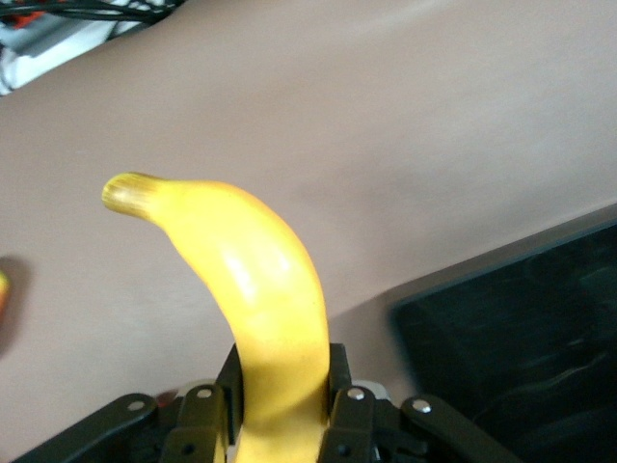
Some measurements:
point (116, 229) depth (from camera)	0.37 m.
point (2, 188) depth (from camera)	0.37 m.
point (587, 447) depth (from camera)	0.33 m.
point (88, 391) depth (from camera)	0.36 m.
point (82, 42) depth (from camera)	0.37 m.
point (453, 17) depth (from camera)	0.35 m.
